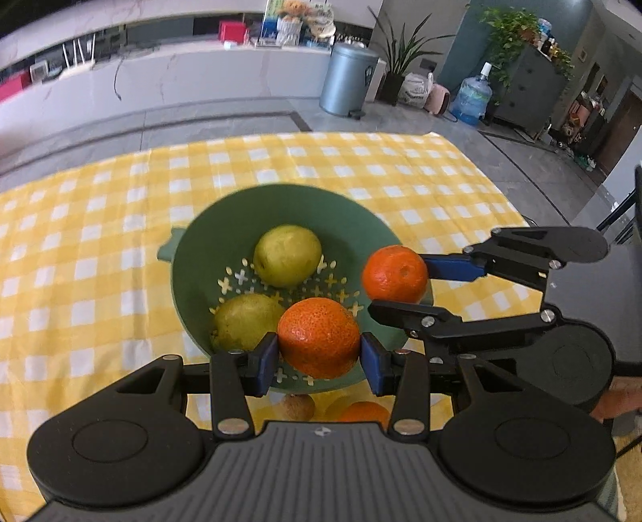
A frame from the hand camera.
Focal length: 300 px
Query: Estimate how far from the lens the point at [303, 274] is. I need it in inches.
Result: 10.8 inches from the camera.
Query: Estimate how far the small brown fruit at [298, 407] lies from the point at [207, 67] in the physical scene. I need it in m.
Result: My estimate is 1.560 meters.
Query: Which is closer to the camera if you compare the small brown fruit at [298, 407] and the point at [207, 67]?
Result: Pretty sure it's the small brown fruit at [298, 407].
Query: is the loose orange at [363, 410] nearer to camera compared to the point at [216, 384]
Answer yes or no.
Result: No
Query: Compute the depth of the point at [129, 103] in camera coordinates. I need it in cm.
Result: It's roughly 109.7 centimeters from the lens.
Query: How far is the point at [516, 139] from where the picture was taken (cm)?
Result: 235.8 centimeters.
